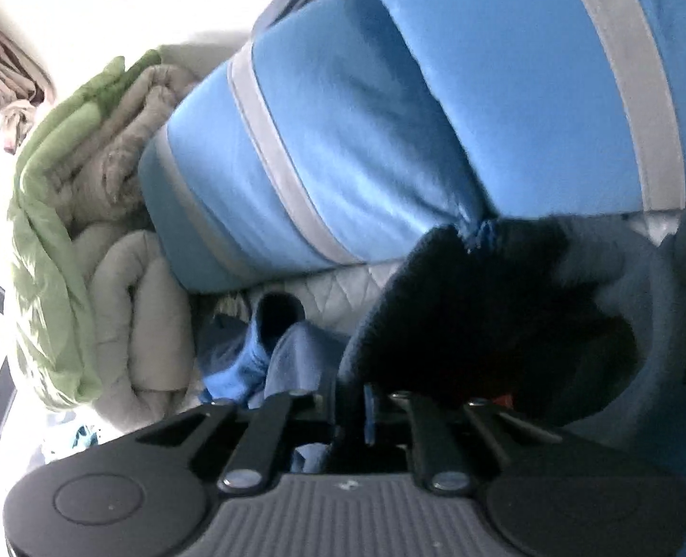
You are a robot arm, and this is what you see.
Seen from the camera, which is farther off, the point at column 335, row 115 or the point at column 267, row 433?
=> point at column 335, row 115
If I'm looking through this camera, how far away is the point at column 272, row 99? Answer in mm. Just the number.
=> 359
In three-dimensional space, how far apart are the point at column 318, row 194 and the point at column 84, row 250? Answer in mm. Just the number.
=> 533
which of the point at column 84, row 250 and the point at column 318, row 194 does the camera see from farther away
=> point at column 84, row 250
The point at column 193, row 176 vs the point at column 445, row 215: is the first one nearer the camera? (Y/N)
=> N
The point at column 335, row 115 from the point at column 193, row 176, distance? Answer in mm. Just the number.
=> 273
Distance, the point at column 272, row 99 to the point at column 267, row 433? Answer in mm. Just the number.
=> 378
